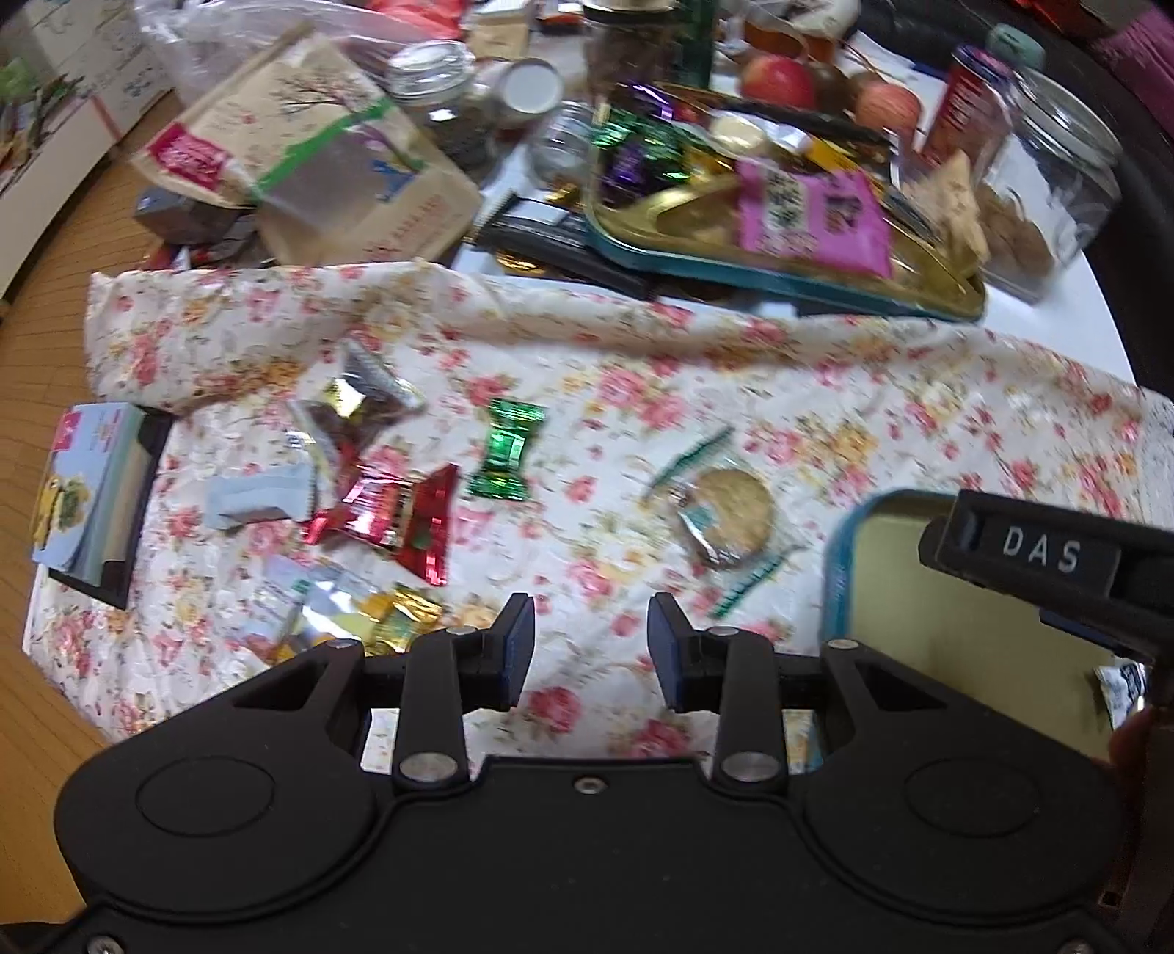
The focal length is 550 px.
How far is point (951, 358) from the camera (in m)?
0.30
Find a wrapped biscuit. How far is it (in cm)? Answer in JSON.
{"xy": [723, 517], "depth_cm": 26.9}
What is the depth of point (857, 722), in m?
0.07
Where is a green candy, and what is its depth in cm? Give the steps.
Position in the image: (507, 450)
Opposite edges: (496, 499), (515, 402)
Size in the image = √((515 - 496)² + (499 - 402)²) = 99 px
Real size ≈ 5.6 cm
Depth = focal length · real size / size in the image = 550 · 5.6 / 99 = 31.1 cm
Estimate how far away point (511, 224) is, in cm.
33.7
